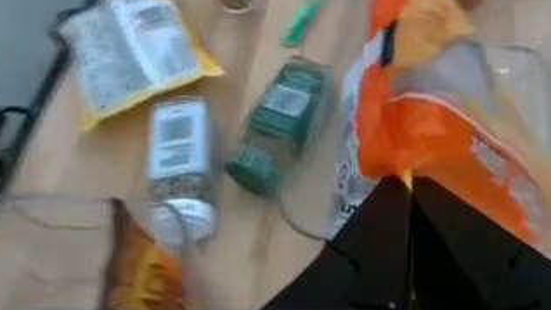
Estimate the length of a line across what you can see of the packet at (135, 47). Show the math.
Actual span ≈ 10.2 cm
Endpoints: (77, 71), (188, 26)
Apparent span = √((188 − 77)² + (71 − 26)²) = 120 px
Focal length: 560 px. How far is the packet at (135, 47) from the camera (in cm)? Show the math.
Distance from the camera = focal length × actual span ÷ apparent span = 560 × 10.2 ÷ 120 = 47.6 cm
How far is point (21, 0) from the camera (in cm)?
196.0
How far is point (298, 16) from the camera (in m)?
0.527
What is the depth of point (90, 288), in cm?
39.7
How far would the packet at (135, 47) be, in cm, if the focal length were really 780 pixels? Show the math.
Distance from the camera = focal length × actual span ÷ apparent span = 780 × 10.2 ÷ 120 = 66.3 cm
